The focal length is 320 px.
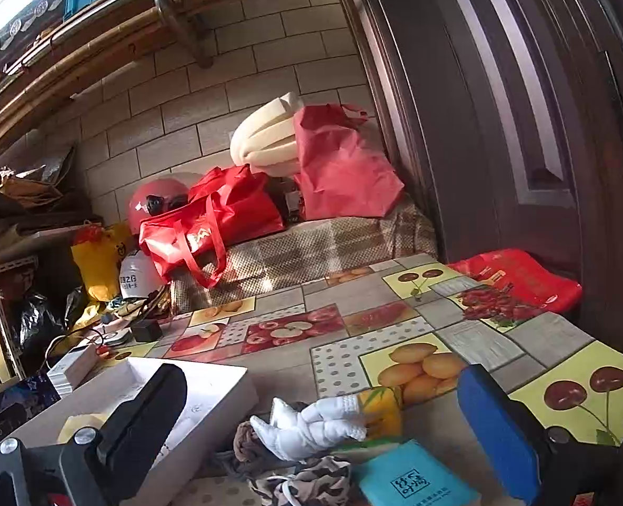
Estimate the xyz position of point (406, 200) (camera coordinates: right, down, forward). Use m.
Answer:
(0.240, -0.135, 0.796)

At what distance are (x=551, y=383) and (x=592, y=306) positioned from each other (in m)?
0.424

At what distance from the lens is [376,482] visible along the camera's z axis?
15.7 centimetres

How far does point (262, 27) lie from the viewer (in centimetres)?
108.1

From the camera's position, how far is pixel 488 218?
2.646ft

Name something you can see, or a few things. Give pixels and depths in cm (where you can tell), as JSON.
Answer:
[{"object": "tray", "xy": [215, 388]}, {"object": "teal tissue pack", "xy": [415, 491], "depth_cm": 14.0}, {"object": "dark door", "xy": [562, 99], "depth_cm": 42.4}, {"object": "leopard-print scrunchie", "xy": [304, 485], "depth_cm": 15.2}, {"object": "white knotted cloth", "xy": [312, 425], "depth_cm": 19.3}]

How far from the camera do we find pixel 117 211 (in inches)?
46.09

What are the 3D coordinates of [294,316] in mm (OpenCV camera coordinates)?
(-31, 114, 574)

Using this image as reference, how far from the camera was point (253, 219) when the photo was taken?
85.9 cm

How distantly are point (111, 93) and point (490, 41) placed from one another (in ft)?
4.636

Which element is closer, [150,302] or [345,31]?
[150,302]

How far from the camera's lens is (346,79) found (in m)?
1.120

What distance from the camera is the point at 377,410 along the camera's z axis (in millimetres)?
231

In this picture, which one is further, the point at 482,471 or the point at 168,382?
the point at 482,471

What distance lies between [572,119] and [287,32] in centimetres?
108.8

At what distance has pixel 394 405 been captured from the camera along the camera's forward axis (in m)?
0.230

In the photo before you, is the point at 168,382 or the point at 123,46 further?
the point at 123,46

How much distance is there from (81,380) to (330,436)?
545 millimetres
